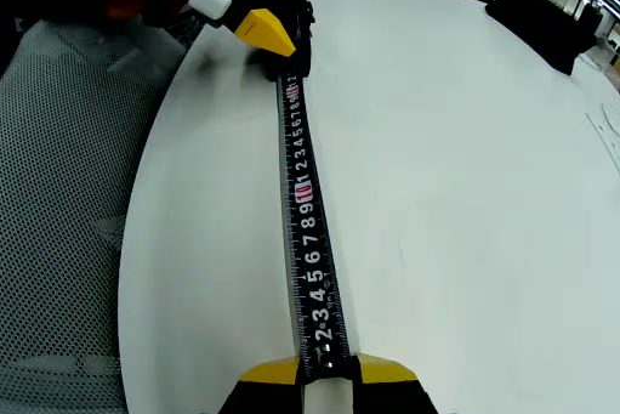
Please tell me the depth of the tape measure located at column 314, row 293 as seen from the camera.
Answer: I'd say 12.8 cm.
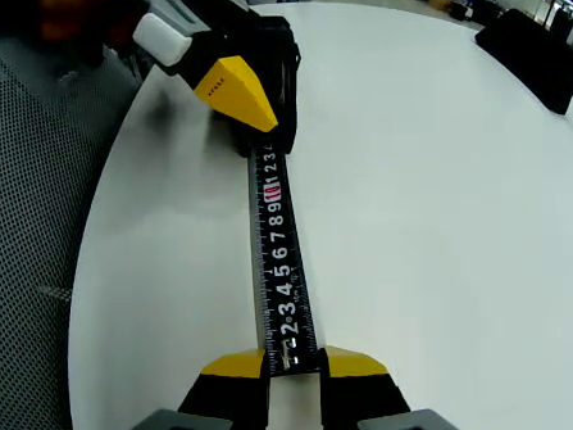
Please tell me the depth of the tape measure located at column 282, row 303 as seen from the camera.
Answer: I'd say 12.5 cm.
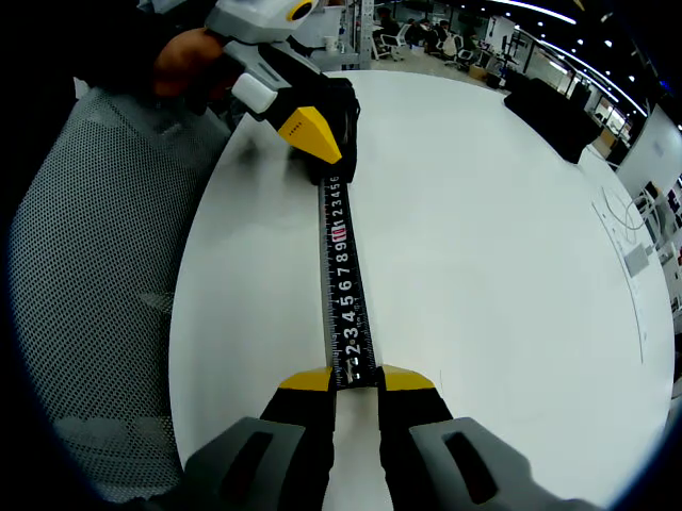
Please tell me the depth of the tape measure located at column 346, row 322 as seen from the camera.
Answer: I'd say 12.7 cm.
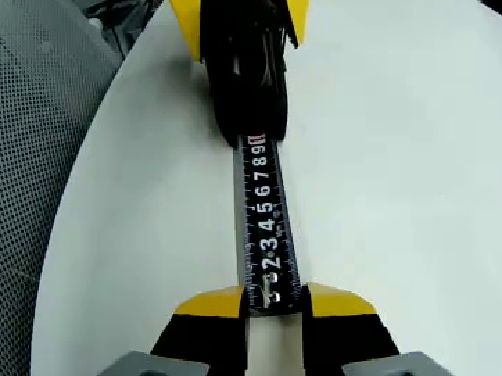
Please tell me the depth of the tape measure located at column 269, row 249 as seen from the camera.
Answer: I'd say 13.1 cm.
